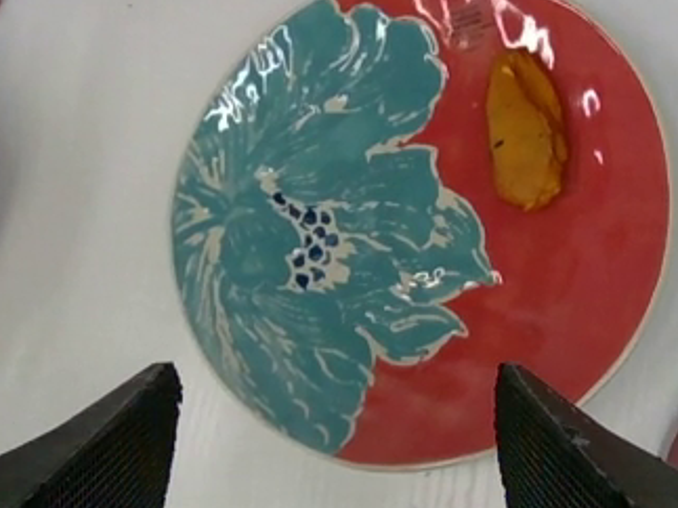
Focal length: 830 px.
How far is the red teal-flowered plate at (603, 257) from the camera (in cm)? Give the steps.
True size ~ 21.1 cm
Edges: (194, 335), (648, 93)
Size in pixels = sqrt((648 - 194)**2 + (335 - 93)**2) = 514 px
Distance from the camera = focal length * true size / size in pixels = 830 * 21.1 / 514 = 34.1 cm
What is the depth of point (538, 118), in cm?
32.8
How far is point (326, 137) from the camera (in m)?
0.374
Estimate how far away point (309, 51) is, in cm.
37.6
